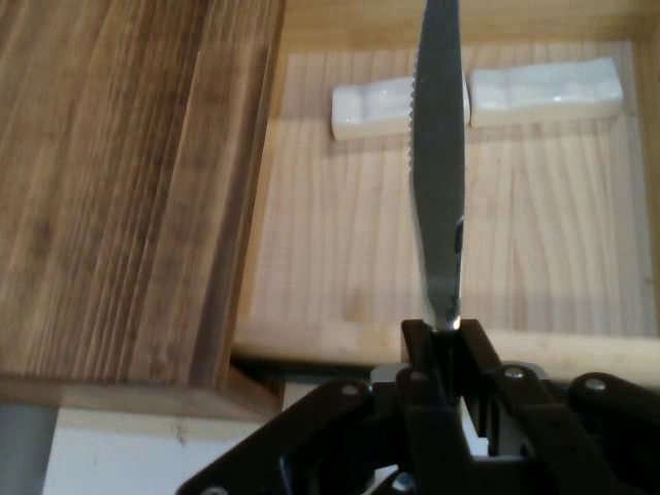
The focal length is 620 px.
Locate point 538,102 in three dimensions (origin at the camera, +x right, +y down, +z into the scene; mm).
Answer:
(152, -106, 460)

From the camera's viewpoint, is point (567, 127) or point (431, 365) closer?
point (431, 365)

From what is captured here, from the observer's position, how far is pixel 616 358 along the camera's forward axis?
1.115ft

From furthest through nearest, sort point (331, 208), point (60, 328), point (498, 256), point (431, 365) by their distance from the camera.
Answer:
1. point (331, 208)
2. point (498, 256)
3. point (60, 328)
4. point (431, 365)

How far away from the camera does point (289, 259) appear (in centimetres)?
46.9

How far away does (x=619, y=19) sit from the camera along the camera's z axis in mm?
474

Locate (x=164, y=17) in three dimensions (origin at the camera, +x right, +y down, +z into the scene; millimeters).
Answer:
(-115, -159, 434)

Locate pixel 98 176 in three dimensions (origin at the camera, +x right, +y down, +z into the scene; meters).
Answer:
(-0.145, -0.044, 0.391)

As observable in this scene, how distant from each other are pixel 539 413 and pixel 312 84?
0.450 m

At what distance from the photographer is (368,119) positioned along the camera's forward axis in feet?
1.576

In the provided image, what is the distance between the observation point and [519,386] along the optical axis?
0.431ft

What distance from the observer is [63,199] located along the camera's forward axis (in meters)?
0.390

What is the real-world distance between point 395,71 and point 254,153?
192 mm

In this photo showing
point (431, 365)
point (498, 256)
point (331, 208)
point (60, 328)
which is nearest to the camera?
point (431, 365)

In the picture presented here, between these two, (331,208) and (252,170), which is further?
(331,208)

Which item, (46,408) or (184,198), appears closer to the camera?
(184,198)

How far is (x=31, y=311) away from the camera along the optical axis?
1.189 feet

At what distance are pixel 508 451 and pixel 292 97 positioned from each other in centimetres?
44.1

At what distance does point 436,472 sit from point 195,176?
12.10 inches

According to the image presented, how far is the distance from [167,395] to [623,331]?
0.290m

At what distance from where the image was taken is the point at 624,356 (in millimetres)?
339

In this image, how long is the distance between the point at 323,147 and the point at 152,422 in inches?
9.69

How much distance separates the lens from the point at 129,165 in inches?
15.37
